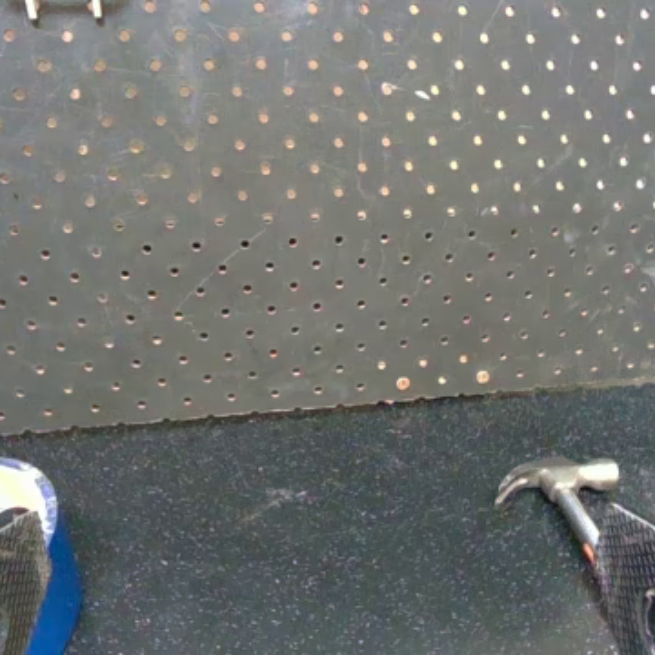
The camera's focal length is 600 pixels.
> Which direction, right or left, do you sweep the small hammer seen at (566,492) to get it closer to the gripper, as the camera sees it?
left
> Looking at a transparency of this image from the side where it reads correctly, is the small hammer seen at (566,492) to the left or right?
right
